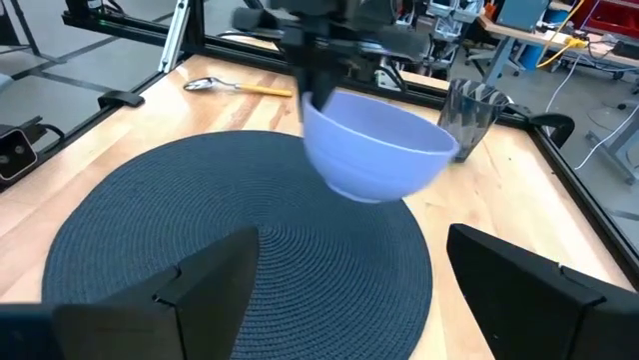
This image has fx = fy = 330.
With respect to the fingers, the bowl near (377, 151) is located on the right.
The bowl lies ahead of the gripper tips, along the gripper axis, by 0.16 meters.
